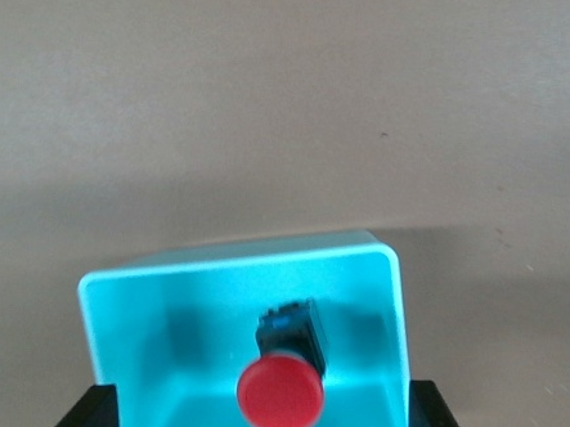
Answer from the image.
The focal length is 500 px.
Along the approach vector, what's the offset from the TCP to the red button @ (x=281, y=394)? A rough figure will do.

Approximately 5 centimetres

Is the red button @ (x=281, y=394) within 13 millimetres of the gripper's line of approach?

No

